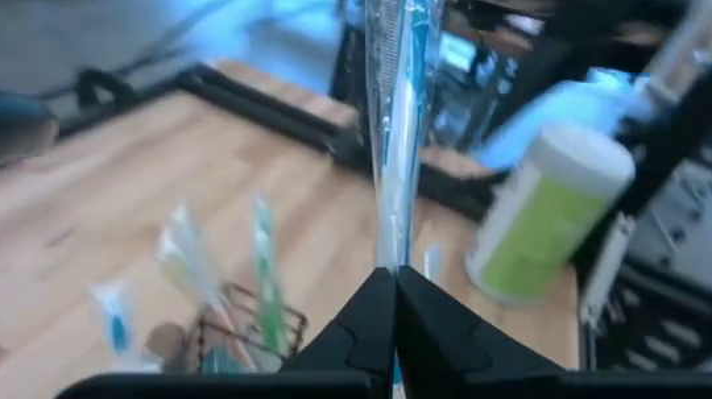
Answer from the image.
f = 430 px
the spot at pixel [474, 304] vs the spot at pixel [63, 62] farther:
the spot at pixel [63, 62]
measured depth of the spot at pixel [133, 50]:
2743 mm
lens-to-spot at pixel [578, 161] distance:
423 mm
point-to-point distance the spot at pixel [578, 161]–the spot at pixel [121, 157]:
567 mm
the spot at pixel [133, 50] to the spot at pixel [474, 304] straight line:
2924 mm
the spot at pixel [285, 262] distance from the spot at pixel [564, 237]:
321 mm
